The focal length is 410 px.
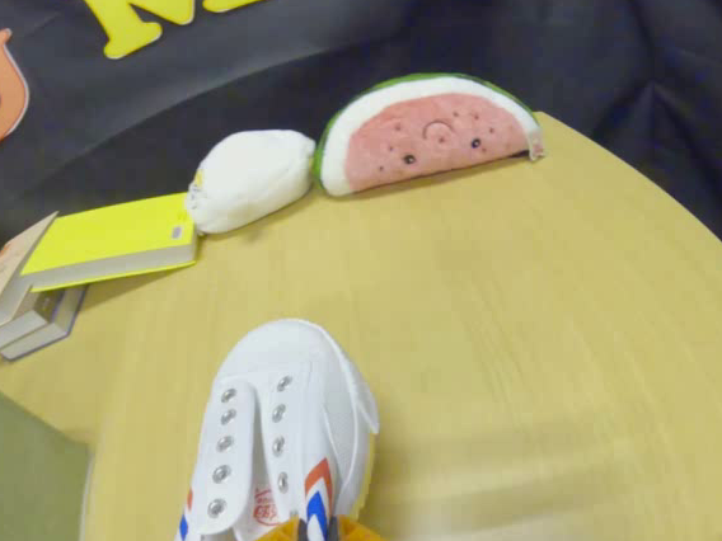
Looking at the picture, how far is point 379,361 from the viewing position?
10.08 inches

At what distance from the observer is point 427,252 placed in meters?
0.321

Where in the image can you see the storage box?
[3, 513]

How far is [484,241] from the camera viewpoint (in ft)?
1.028

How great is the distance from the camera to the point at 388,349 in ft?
0.851

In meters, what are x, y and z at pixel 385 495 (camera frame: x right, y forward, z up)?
(0.016, 0.188, -0.137)

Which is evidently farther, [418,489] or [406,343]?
[406,343]

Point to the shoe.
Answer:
[279, 431]

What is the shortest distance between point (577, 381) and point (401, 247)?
0.182 m

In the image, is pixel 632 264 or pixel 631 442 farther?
pixel 632 264

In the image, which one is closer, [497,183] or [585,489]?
[585,489]

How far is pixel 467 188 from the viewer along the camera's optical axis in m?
0.380

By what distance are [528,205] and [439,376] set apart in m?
0.202

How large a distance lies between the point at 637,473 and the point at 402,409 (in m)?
0.148

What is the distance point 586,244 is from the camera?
0.928ft

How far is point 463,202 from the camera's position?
0.362 m

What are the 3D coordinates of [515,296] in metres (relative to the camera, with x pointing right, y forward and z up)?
(0.105, 0.264, -0.016)

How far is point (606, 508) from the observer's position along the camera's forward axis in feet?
0.478
